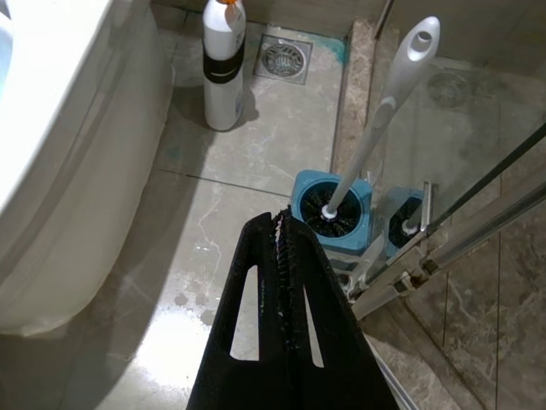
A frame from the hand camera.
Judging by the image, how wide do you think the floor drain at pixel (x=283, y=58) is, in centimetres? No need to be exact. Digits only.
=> 9
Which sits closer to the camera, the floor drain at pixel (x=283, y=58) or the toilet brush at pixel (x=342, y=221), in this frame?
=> toilet brush
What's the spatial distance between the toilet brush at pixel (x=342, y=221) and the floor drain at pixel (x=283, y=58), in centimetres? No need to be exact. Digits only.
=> 45
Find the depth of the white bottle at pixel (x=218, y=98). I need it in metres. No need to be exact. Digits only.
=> 0.72
